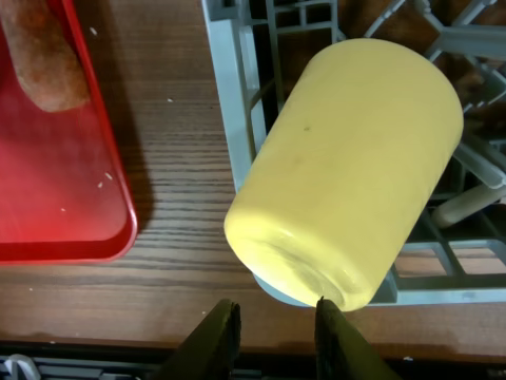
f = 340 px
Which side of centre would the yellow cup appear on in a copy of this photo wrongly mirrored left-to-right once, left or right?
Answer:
left
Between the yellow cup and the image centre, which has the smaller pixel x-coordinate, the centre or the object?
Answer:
the centre
